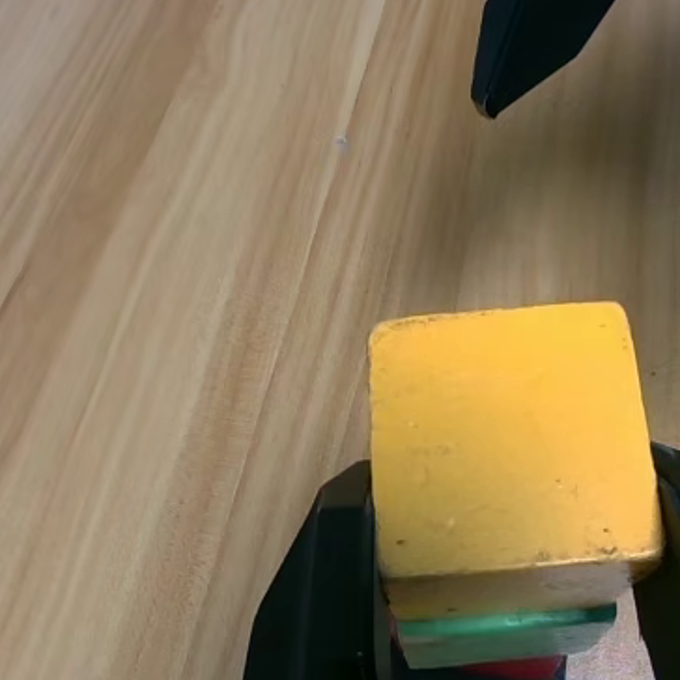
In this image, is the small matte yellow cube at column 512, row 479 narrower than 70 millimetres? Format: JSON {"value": true}
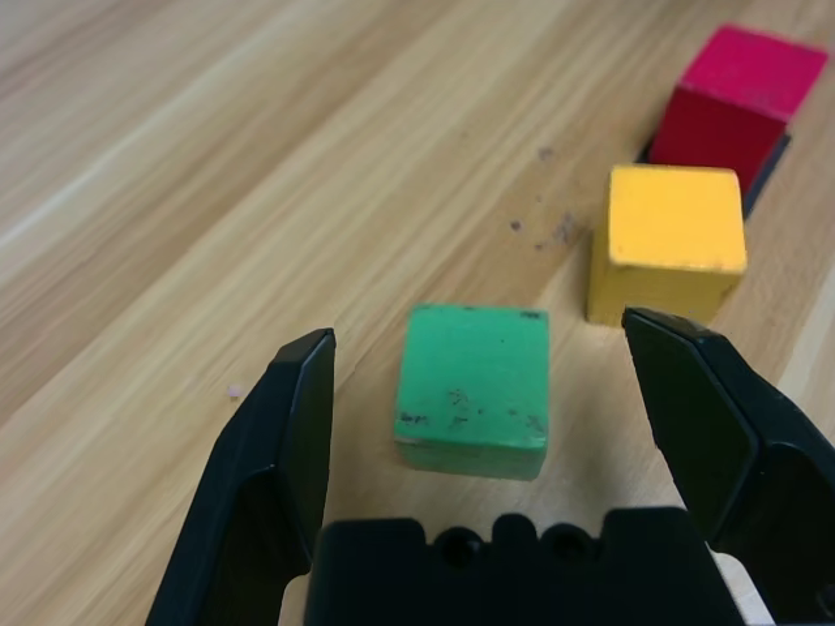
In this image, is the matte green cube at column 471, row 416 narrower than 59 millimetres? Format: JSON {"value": true}
